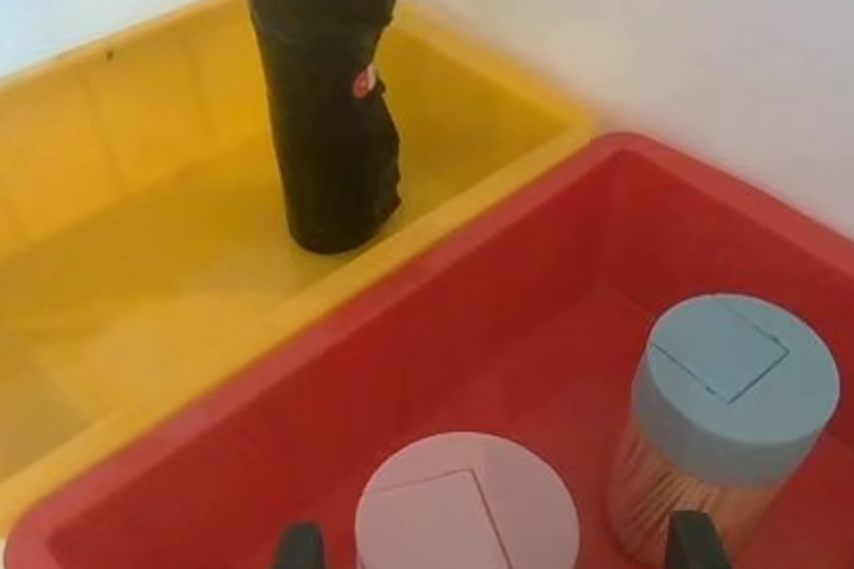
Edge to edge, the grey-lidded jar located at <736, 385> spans 45 millimeters.
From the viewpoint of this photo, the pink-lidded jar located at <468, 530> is 180 millimeters away.
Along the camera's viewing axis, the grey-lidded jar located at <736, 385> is 208 millimeters out.
